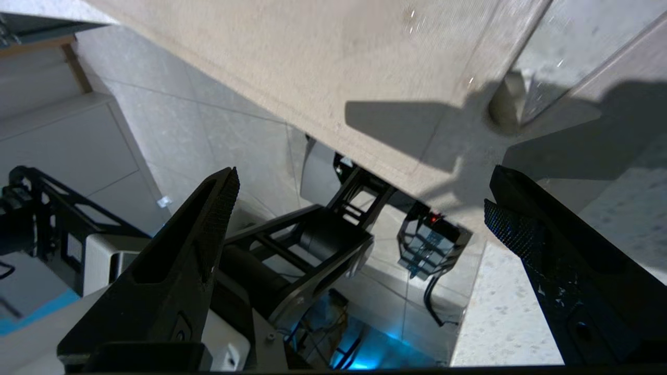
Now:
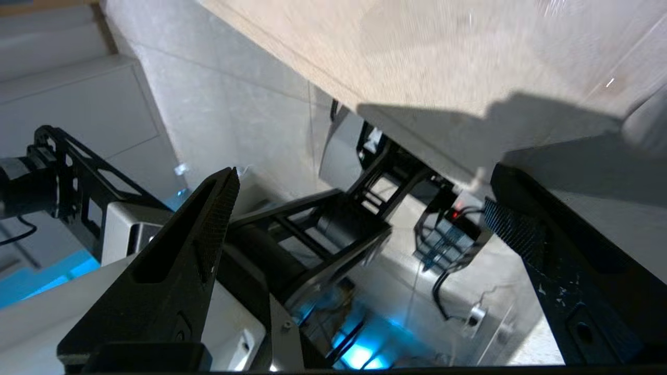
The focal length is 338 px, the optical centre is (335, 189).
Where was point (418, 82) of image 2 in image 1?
[336, 95]
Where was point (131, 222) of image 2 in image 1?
[111, 251]
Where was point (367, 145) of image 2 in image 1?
[343, 160]
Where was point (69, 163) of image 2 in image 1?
[45, 201]
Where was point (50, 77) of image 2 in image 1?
[23, 121]
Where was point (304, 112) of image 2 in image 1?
[281, 134]
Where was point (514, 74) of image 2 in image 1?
[402, 82]
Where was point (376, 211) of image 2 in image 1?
[356, 223]
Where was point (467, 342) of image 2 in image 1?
hidden
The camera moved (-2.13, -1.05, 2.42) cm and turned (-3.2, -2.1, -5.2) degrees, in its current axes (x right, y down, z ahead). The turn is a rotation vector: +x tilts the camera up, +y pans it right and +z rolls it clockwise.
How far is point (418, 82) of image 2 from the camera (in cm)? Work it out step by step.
In image 1: (336, 95)
Lens distortion: small
Corrected for the turn = (336, 95) rotated by (3.2, 2.1, 5.2) degrees = (358, 75)
Parallax in x = 358 - 418 = -60 px
Pixels from centre = 358 - 335 = 23 px
Depth = (focal length * move right - pixels from centre * move ahead) / parallax = (338 * (-2.13) - 23 * 2.42) / (-60) = (-719.94 - 55.66) / (-60) = -775.6 / (-60) = 12.9 cm
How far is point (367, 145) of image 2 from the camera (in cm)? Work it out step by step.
In image 1: (343, 160)
Lens distortion: small
Corrected for the turn = (343, 160) rotated by (3.2, 2.1, 5.2) degrees = (359, 142)
Parallax in x = 359 - 367 = -8 px, too small to triangulate
Depth ≈ 103.9 cm
